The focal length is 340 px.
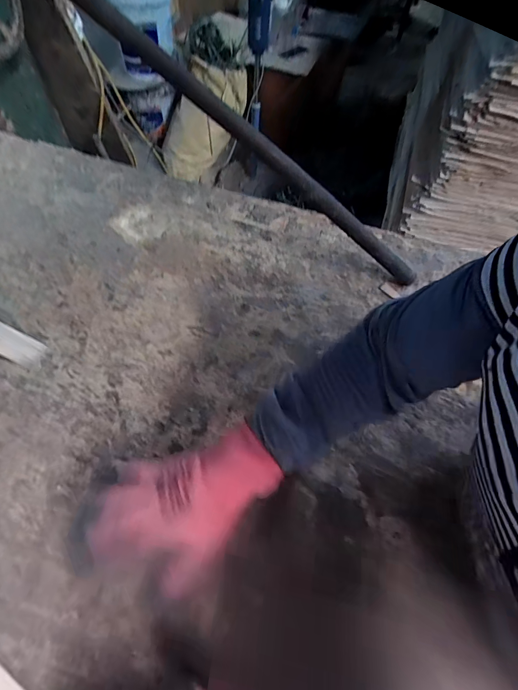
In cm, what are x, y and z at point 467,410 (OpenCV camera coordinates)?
(26.8, 8.2, 46.6)

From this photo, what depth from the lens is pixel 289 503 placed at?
42.6cm

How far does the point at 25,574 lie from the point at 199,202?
0.580 metres

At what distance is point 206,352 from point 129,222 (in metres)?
0.302

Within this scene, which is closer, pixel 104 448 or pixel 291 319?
pixel 104 448

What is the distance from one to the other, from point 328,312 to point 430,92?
2.356 metres

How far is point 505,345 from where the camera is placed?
246 mm

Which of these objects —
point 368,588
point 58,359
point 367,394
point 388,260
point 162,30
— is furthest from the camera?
point 162,30

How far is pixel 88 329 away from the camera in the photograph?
19.41 inches

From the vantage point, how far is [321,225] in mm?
629

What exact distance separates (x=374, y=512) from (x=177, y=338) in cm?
33.2

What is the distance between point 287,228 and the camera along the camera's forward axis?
2.033 ft

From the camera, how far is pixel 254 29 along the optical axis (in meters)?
1.050

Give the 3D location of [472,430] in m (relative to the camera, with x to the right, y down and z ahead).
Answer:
(0.266, 0.104, 0.455)

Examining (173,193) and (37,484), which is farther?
(173,193)

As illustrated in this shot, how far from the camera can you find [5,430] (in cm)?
42.3

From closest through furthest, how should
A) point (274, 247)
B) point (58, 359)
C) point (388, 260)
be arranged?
point (58, 359) < point (388, 260) < point (274, 247)

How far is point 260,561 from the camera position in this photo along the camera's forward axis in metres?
0.391

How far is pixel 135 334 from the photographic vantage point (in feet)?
1.615

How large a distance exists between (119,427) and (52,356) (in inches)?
5.84

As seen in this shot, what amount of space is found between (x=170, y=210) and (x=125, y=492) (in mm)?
478

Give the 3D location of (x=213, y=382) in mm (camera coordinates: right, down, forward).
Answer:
(-63, 48, 469)

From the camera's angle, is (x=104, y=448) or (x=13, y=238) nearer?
(x=104, y=448)
